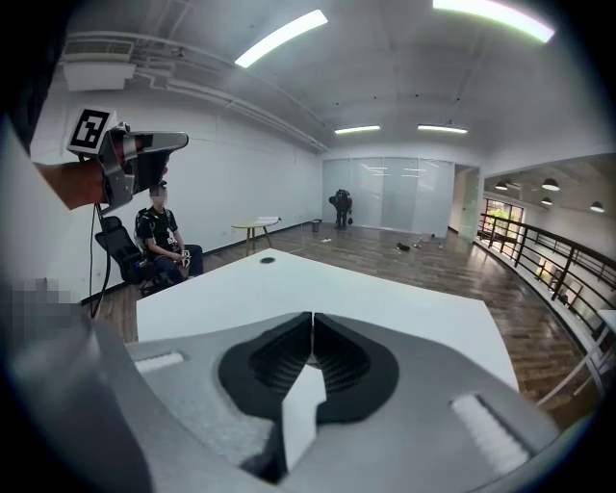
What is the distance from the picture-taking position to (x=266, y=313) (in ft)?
0.982

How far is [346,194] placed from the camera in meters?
3.924

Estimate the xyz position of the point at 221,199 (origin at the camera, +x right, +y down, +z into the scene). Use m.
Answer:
(-1.652, -0.834, 2.334)

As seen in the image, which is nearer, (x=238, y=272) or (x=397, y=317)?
(x=397, y=317)

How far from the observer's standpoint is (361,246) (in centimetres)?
285.3

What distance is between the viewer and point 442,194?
3113 millimetres

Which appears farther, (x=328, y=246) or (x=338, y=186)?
(x=338, y=186)

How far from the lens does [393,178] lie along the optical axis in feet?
12.129

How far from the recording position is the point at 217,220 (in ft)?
7.676

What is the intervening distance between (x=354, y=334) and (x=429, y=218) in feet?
15.801

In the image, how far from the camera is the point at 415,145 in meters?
3.078

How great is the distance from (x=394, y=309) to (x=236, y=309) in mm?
370

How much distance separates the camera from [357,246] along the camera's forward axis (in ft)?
9.364

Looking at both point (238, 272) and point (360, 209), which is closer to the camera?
point (238, 272)

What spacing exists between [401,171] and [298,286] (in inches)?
181.81

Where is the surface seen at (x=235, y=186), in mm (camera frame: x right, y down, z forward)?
(-1489, -1143, 2498)

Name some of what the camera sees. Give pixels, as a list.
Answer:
- seated person (163, 241)

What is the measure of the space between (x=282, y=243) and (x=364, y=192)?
302.0 centimetres
